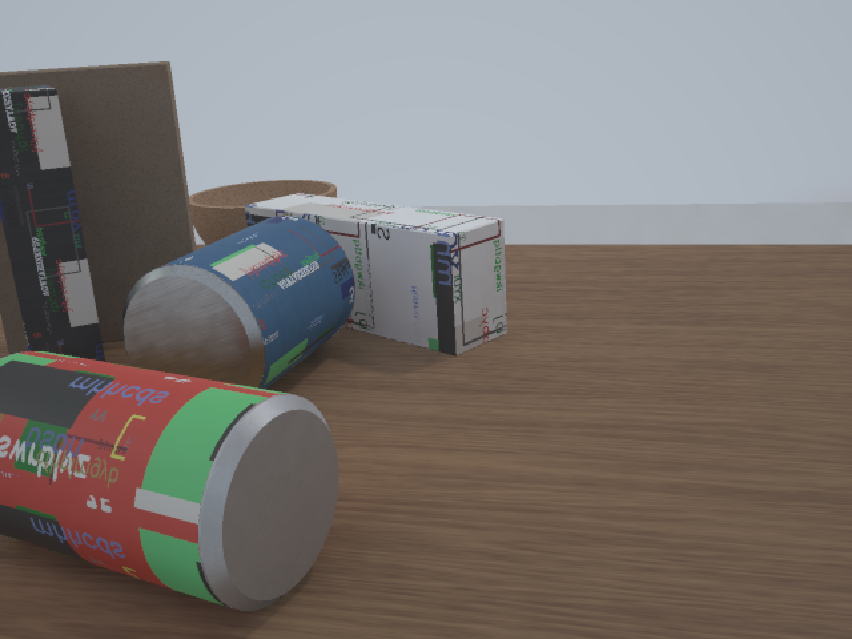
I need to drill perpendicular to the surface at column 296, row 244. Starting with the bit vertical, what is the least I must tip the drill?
~36°
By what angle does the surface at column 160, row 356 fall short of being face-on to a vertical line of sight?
~90°
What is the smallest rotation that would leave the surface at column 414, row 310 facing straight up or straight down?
~90°
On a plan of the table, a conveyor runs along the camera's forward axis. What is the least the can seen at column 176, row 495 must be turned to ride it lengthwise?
~61°
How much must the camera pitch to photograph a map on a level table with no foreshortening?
~72°
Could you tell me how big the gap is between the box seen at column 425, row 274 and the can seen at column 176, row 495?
~0.17 metres
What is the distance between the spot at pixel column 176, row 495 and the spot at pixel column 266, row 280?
~0.18 metres
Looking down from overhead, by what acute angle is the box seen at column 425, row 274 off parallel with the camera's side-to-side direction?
~42°
